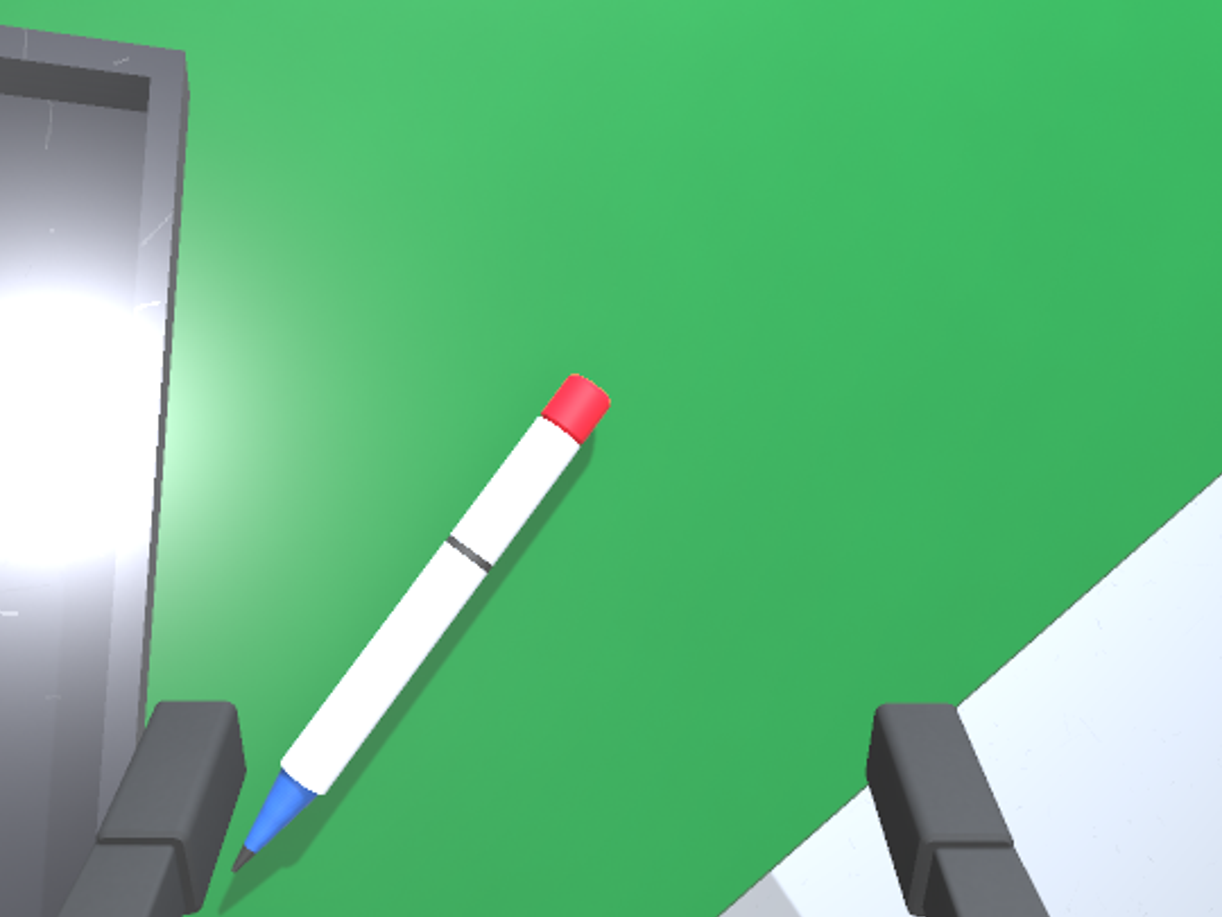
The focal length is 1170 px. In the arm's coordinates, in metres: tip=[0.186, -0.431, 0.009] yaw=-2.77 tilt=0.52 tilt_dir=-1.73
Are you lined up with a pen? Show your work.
Pen: at (428, 607)
Going straight down, the gripper lands at: (423, 592)
Gap right in the image ≈ 0.001 m
Gap up in the image ≈ -0.003 m
Image right, in the arm's axes = (cos(yaw), sin(yaw)) = (cos(-2.77), sin(-2.77)) = (-0.932, -0.363)
Image up, in the arm's axes = (-sin(yaw), cos(yaw)) = (0.363, -0.932)
Move = gap right * image right + gap up * image up = 0.001 * (-0.932, -0.363) + (-0.003) * (0.363, -0.932) = (-0.002, 0.002) m
Target = tip + move = (0.186, -0.431) + (-0.002, 0.002) = (0.184, -0.429) m
Length of the move = sqrt((-0.002)^2 + 0.002^2) = 0.003 m
Lined up (within 0.02 m)? 0.003 < 0.02, so yes
